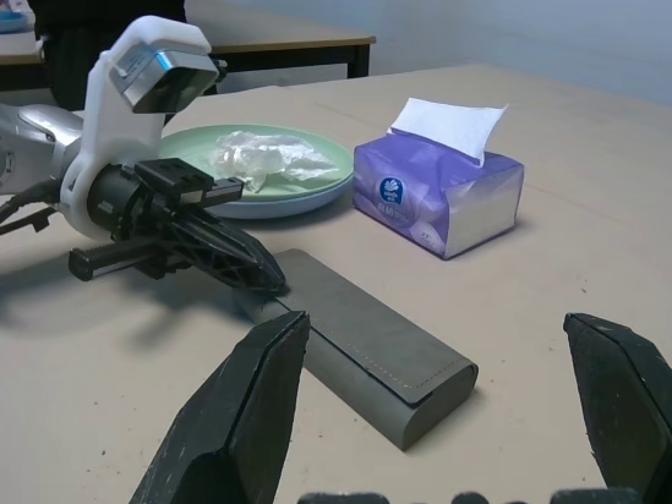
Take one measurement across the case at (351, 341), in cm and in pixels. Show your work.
Real size ≈ 5.7 cm
Endpoints: (319, 381), (384, 303)
Size in pixels = √((384 − 319)² + (381 − 303)²) = 102 px
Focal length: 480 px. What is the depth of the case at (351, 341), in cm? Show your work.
Depth = focal length × real size / size in pixels = 480 × 5.7 / 102 = 26.8 cm
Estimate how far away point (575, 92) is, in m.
1.01
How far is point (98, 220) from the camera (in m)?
0.27
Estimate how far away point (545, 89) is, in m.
1.01
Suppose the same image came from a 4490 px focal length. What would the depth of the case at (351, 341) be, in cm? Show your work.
Depth = focal length × real size / size in pixels = 4490 × 5.7 / 102 = 250.9 cm
